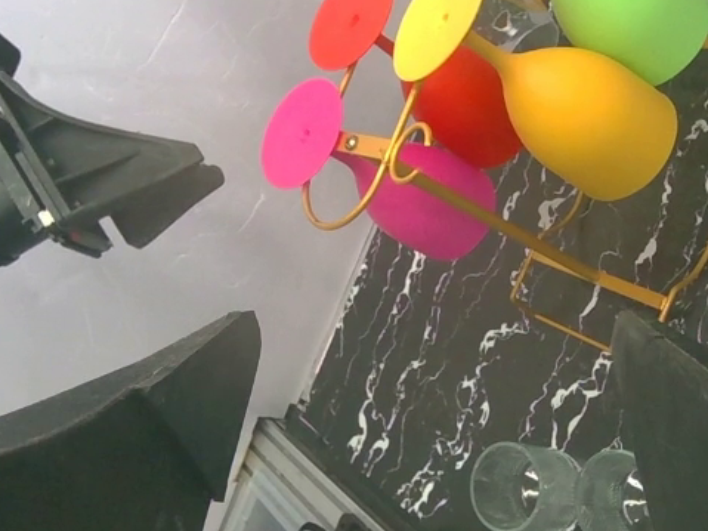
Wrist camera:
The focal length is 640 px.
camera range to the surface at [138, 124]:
73.1 cm
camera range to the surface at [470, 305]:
70.8 cm
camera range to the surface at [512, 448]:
53.0 cm
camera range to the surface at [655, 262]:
55.6 cm
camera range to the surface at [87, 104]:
69.8 cm
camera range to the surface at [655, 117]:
36.5 cm
